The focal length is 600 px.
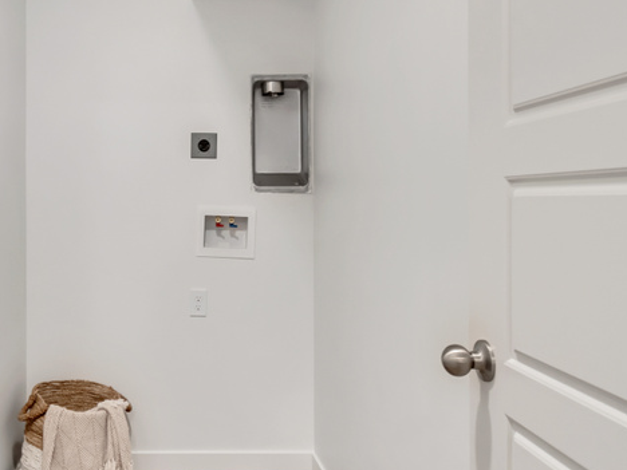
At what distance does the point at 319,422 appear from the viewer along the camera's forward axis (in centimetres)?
264

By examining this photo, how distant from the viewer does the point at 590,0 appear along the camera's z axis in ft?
2.28

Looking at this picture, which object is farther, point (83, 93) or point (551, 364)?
point (83, 93)

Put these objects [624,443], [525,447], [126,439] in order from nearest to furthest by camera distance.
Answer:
1. [624,443]
2. [525,447]
3. [126,439]

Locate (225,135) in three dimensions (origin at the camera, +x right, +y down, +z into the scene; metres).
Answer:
(-0.39, -0.43, 2.56)

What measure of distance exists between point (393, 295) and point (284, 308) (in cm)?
94

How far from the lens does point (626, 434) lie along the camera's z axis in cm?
68

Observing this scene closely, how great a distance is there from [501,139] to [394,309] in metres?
0.99

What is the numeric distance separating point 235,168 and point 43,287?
3.18ft

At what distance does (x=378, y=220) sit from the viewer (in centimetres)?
192

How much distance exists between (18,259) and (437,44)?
1.72 m

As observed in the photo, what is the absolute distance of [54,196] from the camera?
2.38 metres

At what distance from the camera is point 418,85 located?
5.28 feet

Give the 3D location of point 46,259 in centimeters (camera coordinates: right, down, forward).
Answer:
(-114, 11, 239)

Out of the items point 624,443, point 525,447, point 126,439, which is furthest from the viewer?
point 126,439

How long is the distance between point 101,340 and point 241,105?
3.88ft

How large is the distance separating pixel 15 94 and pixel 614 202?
2.14 metres

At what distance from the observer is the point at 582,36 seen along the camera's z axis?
71 centimetres

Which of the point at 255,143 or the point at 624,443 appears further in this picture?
the point at 255,143

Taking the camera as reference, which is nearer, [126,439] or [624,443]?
[624,443]

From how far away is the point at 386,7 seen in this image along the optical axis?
1.81 meters

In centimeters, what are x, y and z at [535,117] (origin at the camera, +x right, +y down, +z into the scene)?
(25, -14, 80)

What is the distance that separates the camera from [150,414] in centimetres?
255
